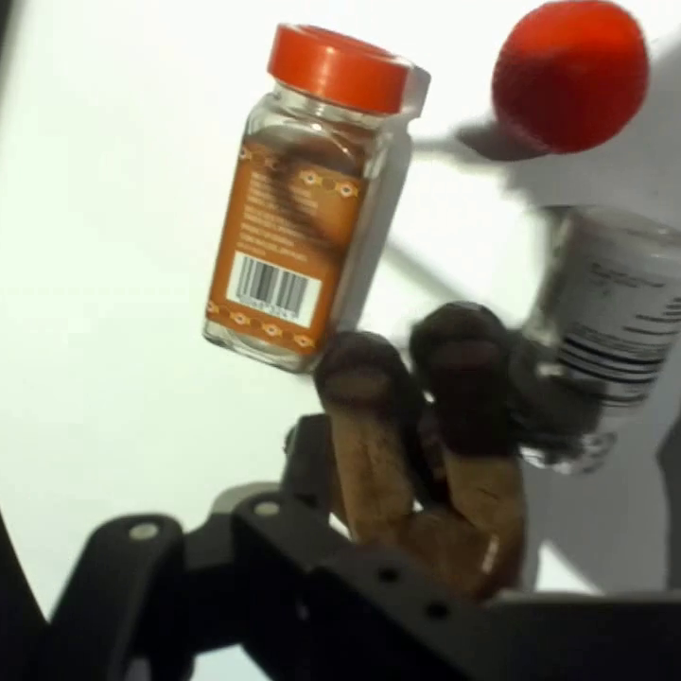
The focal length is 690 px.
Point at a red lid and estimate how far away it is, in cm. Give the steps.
Pixel: (341, 69)
Edges: (273, 47), (403, 90)
Size in the image = sqrt((403 - 273)^2 + (90 - 47)^2) = 137 px
True size: about 4.1 cm
Depth = focal length * true size / size in the image = 690 * 4.1 / 137 = 20.6 cm
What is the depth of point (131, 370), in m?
0.311
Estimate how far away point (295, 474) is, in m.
0.129
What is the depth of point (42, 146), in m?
0.276
